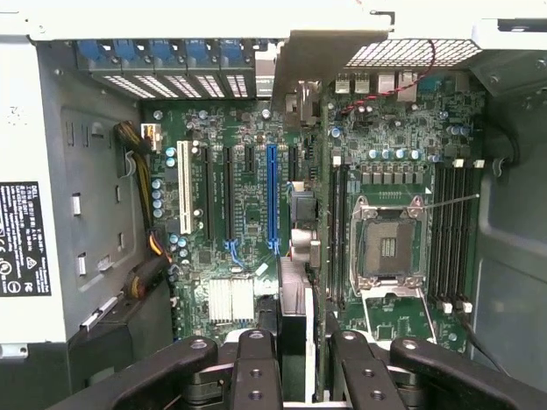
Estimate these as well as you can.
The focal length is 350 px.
* **distance from camera to the spot at pixel (181, 385):** 10 centimetres
* **greater camera distance (the spot at pixel (429, 167), the spot at pixel (41, 117)):** the spot at pixel (429, 167)
* **camera-nearest of the spot at pixel (15, 36) and the motherboard at (251, 213):** the spot at pixel (15, 36)
